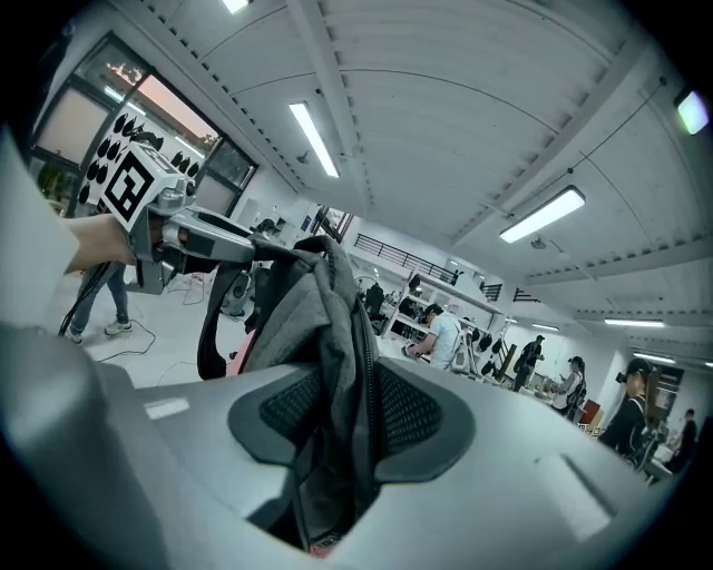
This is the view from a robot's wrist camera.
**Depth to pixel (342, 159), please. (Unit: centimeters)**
Looks like 238.6 centimeters.

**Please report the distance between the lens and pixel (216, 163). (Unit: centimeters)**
I'd say 217.6 centimeters.

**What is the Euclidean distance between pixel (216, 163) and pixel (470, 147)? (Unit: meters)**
That's roughly 3.873 meters.

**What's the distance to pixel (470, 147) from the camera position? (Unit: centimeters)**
The camera is 122.5 centimeters from pixel (470, 147).

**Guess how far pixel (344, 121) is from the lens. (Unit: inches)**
Its depth is about 60.2 inches.

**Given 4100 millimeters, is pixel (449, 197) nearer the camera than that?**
Yes.

